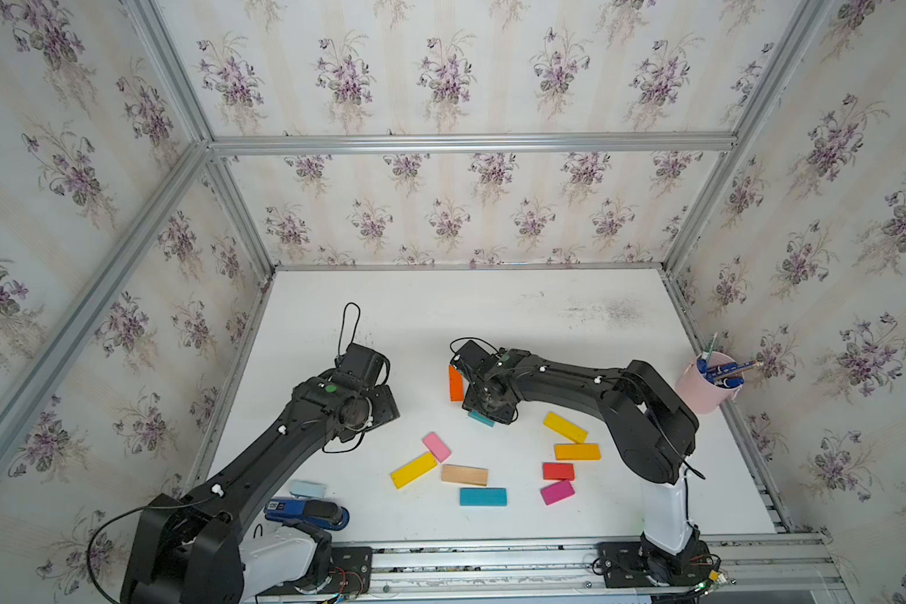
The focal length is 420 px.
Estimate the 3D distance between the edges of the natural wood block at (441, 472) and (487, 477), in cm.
9.4
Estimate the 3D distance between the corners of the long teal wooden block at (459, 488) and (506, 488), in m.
0.093
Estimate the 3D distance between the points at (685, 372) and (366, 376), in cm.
68.8
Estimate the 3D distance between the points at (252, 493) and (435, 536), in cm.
44.7
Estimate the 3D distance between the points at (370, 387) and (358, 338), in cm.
41.1
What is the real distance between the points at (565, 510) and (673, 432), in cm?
38.9
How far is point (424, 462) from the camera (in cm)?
87.1
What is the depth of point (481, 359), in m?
0.762
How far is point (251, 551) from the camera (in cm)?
51.5
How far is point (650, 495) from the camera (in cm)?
58.7
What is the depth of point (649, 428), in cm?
51.0
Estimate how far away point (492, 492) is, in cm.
84.7
